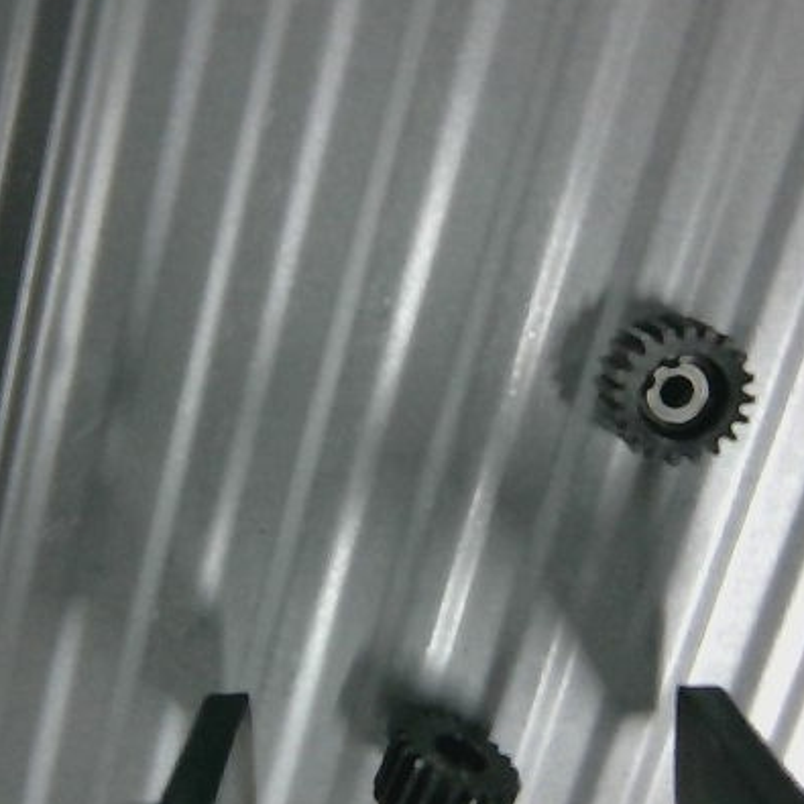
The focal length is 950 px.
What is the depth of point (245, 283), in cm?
14.7
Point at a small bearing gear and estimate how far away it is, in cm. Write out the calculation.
Position in the image: (674, 379)
Edges: (657, 457), (694, 320)
Apparent size = sqrt((694 - 657)^2 + (457 - 320)^2) = 142 px
Actual size: about 2.1 cm
Distance = focal length * actual size / apparent size = 950 * 2.1 / 142 = 14.0 cm
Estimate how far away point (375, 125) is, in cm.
14.2
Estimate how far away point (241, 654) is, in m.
0.160
